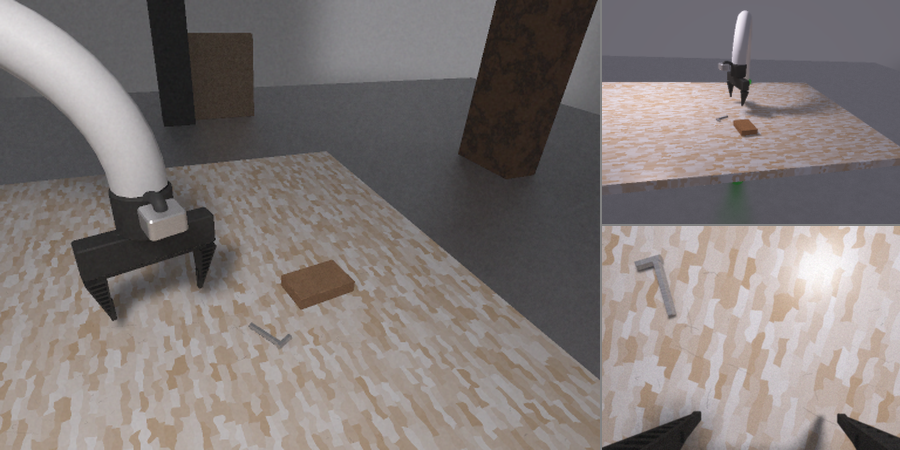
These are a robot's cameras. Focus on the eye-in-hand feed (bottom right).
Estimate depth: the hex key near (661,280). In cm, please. 17.1 centimeters.
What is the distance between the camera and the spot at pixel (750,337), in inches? 6.8 inches.
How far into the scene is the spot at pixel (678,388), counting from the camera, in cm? 18.1 centimeters.
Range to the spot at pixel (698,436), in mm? 180 millimeters.
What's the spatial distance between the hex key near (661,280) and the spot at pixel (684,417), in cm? 12.0 centimeters.
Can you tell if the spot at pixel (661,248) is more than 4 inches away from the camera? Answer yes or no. Yes.
